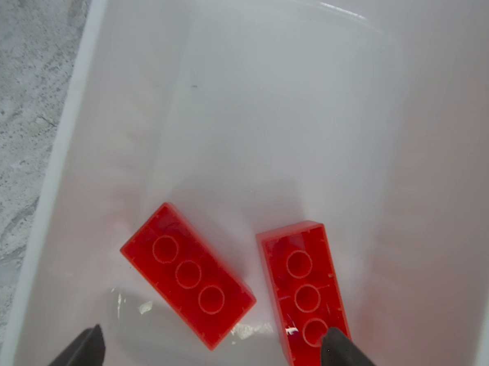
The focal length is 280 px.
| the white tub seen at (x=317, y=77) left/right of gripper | right |
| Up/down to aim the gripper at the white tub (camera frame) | up |
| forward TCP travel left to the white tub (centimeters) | 10.5 |
